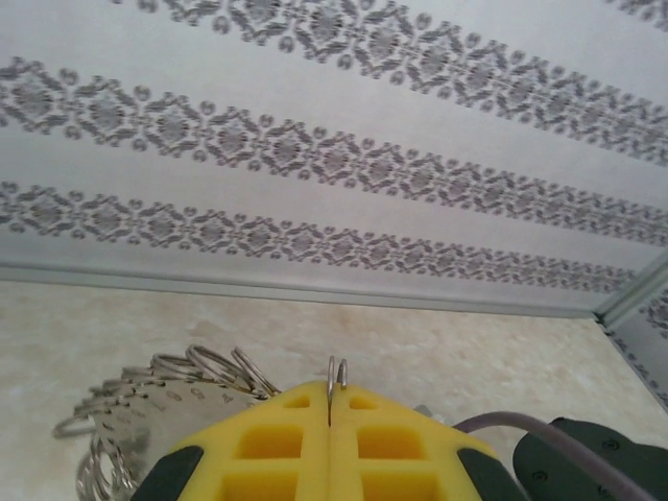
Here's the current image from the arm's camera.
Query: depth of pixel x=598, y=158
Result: 56.0 cm
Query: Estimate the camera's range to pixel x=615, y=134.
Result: 53.5 cm
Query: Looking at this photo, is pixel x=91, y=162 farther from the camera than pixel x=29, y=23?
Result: yes
